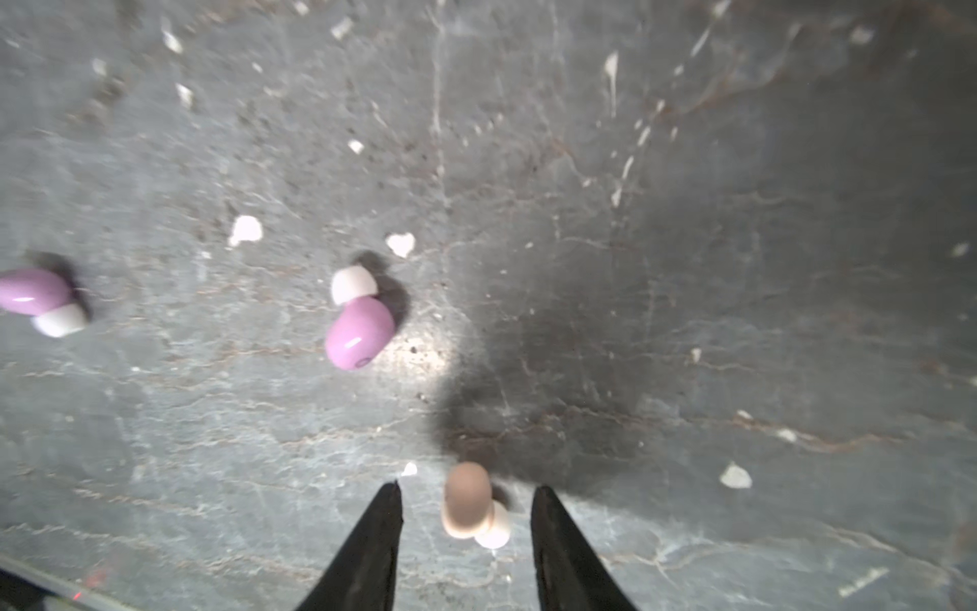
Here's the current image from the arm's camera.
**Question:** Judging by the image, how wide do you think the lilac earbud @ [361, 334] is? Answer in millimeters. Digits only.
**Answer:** 14

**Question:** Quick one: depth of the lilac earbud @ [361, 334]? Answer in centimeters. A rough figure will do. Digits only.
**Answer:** 9

